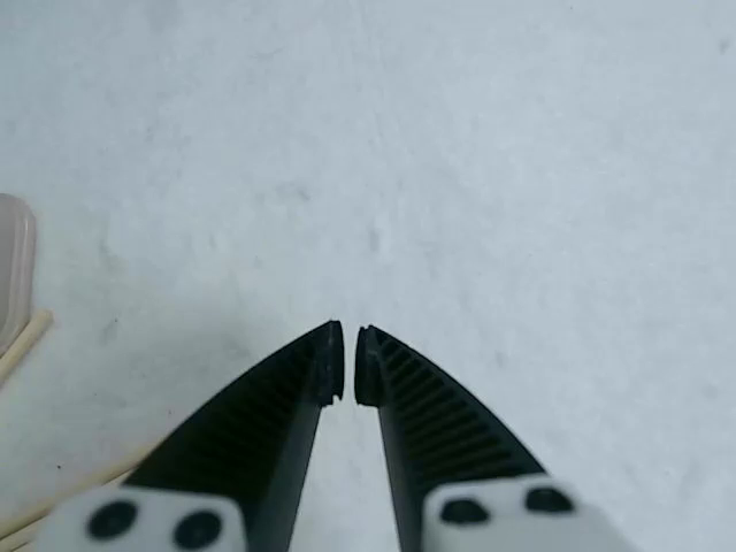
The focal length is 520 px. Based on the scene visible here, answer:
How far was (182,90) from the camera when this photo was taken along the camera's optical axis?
227 millimetres

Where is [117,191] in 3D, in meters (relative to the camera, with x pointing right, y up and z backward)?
(-0.101, 0.033, -0.219)

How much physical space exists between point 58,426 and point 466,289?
0.165 m

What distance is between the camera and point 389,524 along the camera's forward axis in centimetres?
18.8

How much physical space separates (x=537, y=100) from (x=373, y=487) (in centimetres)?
16.7

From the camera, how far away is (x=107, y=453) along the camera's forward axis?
0.197 metres

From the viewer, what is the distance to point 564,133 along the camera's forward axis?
0.215 m

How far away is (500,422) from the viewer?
0.324ft

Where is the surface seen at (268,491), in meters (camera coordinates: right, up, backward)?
(-0.015, -0.035, -0.083)

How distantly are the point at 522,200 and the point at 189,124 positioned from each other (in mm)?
143

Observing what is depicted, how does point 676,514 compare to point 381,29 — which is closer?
point 676,514

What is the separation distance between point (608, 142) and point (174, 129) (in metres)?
0.181

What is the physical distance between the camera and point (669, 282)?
0.201m

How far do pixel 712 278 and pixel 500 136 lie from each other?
98 mm

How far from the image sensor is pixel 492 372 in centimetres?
19.7

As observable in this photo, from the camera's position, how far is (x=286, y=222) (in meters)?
0.213

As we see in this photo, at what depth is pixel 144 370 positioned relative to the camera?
0.203 meters

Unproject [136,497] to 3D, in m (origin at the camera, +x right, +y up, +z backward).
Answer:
(-0.033, -0.033, -0.076)

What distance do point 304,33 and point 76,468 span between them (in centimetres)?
19.9
